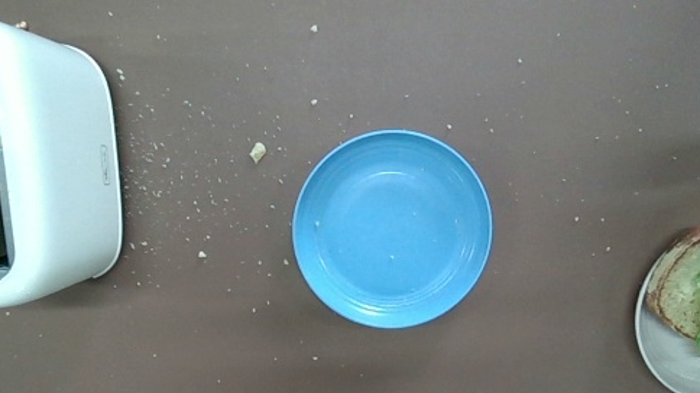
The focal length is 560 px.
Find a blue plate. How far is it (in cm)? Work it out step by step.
Position in the image: (392, 213)
Endpoints: (292, 229), (491, 229)
Apparent size = 491 − 292 = 199 px
Actual size ≈ 19.7 cm
Distance = focal length × actual size / apparent size = 560 × 19.7 / 199 = 55.4 cm
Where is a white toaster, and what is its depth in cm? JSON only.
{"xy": [16, 101], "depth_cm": 41.0}
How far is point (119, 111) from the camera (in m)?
0.563
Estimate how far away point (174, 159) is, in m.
0.571
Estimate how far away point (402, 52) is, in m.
0.547
